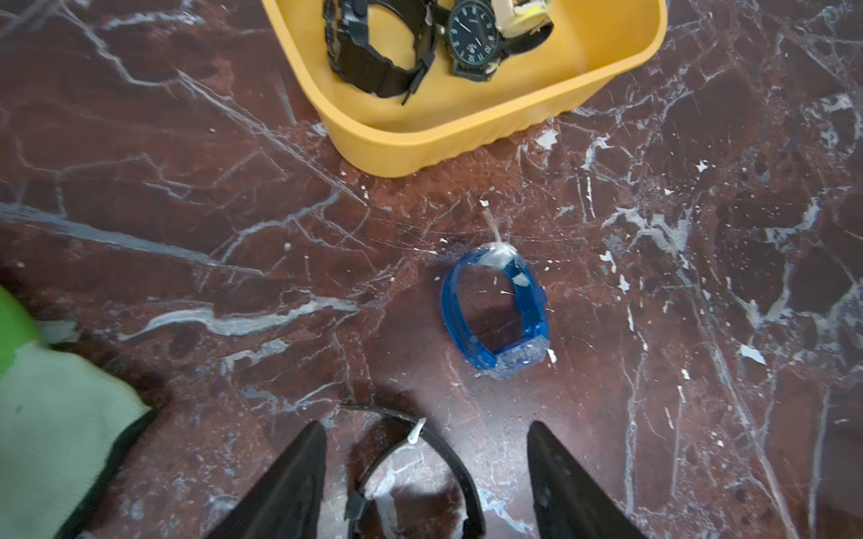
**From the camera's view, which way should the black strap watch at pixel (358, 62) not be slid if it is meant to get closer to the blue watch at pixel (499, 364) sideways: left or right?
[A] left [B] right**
[A]

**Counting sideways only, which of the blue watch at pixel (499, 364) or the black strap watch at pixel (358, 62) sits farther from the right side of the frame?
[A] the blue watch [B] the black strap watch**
[B]

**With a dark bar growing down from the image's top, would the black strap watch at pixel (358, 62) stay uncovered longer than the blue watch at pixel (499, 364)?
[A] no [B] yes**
[A]

